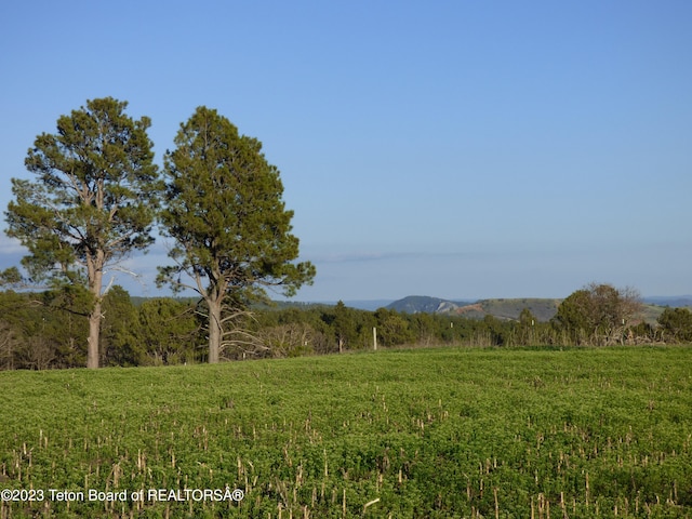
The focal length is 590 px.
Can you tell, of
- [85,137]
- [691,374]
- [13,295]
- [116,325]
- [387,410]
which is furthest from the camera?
[116,325]

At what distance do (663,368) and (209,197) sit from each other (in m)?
19.0

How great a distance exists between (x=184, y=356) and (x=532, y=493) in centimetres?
3861

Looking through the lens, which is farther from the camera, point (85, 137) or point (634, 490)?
point (85, 137)

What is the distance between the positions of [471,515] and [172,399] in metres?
8.05

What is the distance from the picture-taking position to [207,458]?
7.59m

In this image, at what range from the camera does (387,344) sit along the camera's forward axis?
64.2 meters

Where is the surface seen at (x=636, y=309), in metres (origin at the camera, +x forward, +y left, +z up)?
(44.34, -21.70, -3.76)

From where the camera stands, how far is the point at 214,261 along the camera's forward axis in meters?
27.4

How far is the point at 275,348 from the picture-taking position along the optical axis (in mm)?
29328

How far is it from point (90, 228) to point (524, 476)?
2307 centimetres

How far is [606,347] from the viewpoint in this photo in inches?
863

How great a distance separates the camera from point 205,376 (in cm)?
1719

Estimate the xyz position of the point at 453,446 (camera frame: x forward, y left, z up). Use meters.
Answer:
(7.99, -1.45, -2.51)

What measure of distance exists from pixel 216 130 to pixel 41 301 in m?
11.3

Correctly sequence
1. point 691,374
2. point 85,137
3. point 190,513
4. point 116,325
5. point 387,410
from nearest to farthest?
point 190,513, point 387,410, point 691,374, point 85,137, point 116,325

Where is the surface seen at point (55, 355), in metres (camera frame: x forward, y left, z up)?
(51.56, 25.23, -8.31)

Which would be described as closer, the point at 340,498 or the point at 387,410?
the point at 340,498

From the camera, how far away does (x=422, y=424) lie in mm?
9477

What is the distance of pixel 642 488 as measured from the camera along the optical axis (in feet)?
21.6

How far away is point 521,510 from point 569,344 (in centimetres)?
2021

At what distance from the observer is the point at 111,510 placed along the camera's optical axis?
6105 mm

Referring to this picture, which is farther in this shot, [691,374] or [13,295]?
[13,295]
